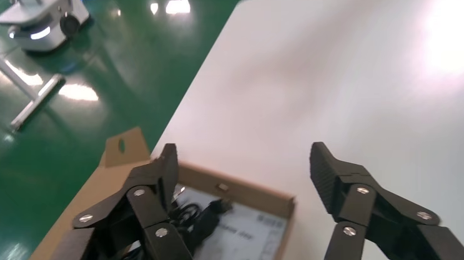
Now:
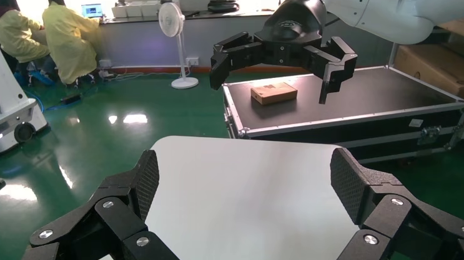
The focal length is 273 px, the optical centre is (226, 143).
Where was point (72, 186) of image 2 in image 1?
[128, 82]
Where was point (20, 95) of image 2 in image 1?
out of view
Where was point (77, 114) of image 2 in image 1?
[117, 3]
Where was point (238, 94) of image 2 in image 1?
out of view
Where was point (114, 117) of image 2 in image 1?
[155, 5]
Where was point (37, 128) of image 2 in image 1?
[81, 20]
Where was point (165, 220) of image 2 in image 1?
[275, 106]
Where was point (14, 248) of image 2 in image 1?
[88, 142]
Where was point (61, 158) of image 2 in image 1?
[112, 53]
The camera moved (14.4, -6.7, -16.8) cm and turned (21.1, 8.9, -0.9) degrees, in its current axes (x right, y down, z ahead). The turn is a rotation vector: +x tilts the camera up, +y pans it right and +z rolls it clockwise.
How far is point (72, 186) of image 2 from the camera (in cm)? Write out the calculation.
In image 1: (128, 82)
Lens distortion: small
Without the rotation = (128, 82) rotated by (-21.1, -8.9, 0.9) degrees = (79, 181)
Parallax in x = 79 - 72 = 7 px, too small to triangulate
Estimated depth ~ 177.2 cm
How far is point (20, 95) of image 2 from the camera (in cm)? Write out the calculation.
In image 1: out of view, so can't triangulate
Estimated depth ~ 226.9 cm
